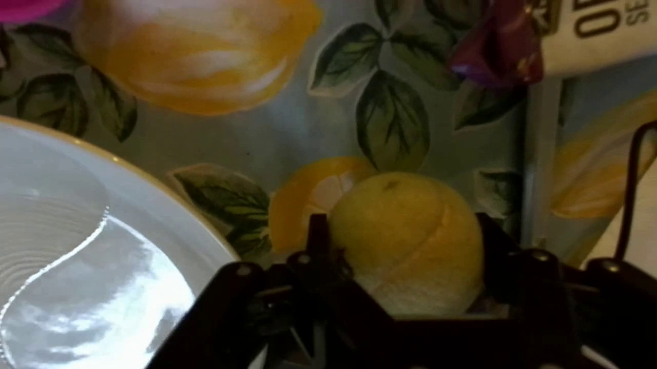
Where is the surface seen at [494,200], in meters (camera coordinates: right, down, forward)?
(0.081, 0.007, 0.186)

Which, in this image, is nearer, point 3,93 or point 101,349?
point 3,93

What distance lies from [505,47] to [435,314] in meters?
0.095

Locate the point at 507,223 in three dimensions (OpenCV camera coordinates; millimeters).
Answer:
(91, 19, 193)

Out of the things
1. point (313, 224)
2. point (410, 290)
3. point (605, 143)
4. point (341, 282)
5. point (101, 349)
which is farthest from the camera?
point (101, 349)

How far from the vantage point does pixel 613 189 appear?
0.603ft

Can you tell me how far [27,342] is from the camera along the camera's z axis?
0.678ft

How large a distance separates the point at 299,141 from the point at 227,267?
0.217 ft

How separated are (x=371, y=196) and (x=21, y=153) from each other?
14.2 cm

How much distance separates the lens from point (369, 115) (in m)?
0.159

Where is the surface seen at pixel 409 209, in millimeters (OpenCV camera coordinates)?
(28, 8, 130)

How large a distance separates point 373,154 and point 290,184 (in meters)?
0.040

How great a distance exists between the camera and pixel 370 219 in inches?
5.24

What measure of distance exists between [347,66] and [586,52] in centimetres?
8.5

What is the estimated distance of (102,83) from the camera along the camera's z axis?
14.5 centimetres

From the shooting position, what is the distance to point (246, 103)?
15.2cm

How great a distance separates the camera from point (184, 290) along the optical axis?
191mm

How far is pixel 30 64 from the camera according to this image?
0.458 feet

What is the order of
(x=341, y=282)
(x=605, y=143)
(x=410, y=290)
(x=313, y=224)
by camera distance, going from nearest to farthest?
(x=341, y=282) → (x=410, y=290) → (x=313, y=224) → (x=605, y=143)

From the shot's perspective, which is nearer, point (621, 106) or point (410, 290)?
point (410, 290)

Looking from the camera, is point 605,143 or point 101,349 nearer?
point 605,143

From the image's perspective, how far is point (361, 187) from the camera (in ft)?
0.473

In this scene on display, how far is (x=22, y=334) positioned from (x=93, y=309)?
0.152ft
